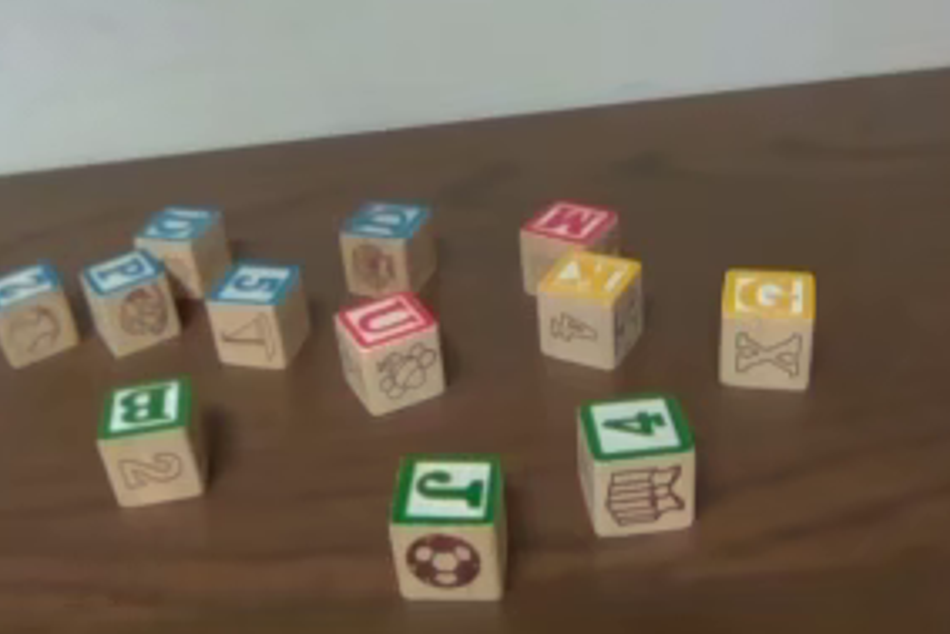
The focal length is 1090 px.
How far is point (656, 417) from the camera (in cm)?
32.8
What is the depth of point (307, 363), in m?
0.434
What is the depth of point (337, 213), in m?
0.544
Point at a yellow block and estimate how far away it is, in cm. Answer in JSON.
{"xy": [763, 293], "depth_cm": 37.7}
